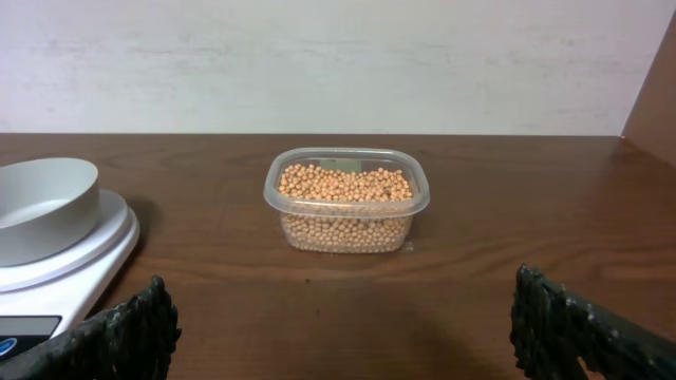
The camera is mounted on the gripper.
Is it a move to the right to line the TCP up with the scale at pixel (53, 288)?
No
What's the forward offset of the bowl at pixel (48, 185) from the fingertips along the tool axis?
Around 0.240 m
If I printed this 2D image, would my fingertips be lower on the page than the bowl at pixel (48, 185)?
Yes
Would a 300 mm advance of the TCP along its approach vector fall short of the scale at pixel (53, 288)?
No
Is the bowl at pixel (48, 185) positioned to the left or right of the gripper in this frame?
Left
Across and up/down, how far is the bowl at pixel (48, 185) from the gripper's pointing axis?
0.292 m to the left and 0.069 m down
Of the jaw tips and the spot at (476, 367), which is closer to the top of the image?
The jaw tips
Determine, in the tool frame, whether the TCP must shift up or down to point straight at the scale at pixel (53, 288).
Down
